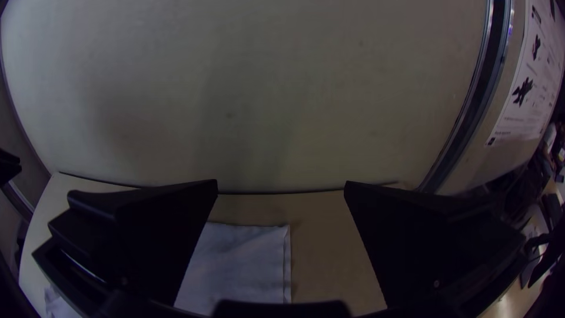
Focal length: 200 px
Of pixel column 146, row 176 and pixel column 420, row 35, the one nearer the lens is pixel column 420, row 35.
As for pixel column 212, row 222 and pixel column 193, row 277, the farther away is pixel column 212, row 222.
The camera sees pixel column 368, row 129 at a depth of 34.4 centimetres.
Looking at pixel column 165, row 40 and pixel column 245, row 164, the one further back is pixel column 245, row 164.
Pixel column 420, row 35 lies at a distance from pixel column 146, row 176 of about 62.8 centimetres.
The estimated distance from pixel column 245, row 164 to pixel column 165, row 40 is 26.4 centimetres.
